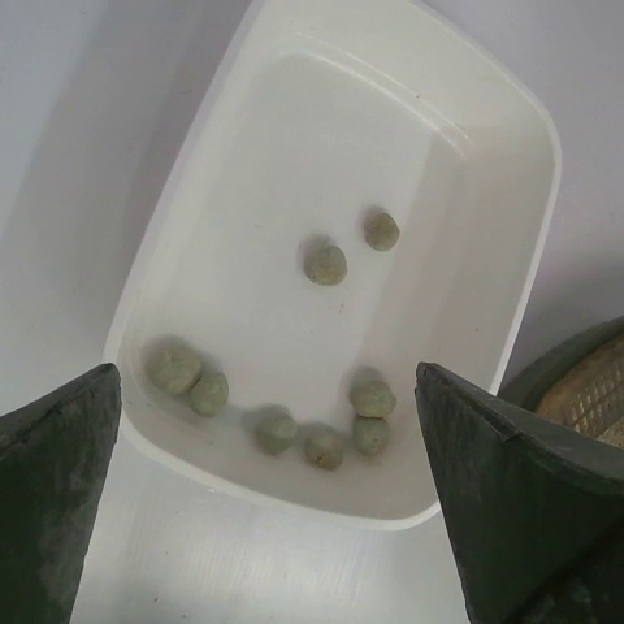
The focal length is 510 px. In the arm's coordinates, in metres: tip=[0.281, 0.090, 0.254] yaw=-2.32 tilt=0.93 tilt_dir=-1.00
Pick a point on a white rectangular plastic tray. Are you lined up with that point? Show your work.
White rectangular plastic tray: at (346, 107)
Where the gripper would land if lowered straight down: (170, 344)
Offset right in the image ≈ 0.146 m
Offset up in the image ≈ 0.193 m
Image right, in the arm's axes = (cos(yaw), sin(yaw)) = (cos(-2.32), sin(-2.32)) = (-0.681, -0.732)
Image up, in the arm's axes = (-sin(yaw), cos(yaw)) = (0.732, -0.681)
Move = offset right * image right + offset up * image up = 0.146 * (-0.681, -0.732) + 0.193 * (0.732, -0.681) = (0.042, -0.238) m
Target = tip + move = (0.281, 0.090) + (0.042, -0.238) = (0.323, -0.148) m
Length of the move = sqrt(0.042^2 + (-0.238)^2) = 0.242 m
Lined up (within 0.02 m)? 0.242 >= 0.02, so no
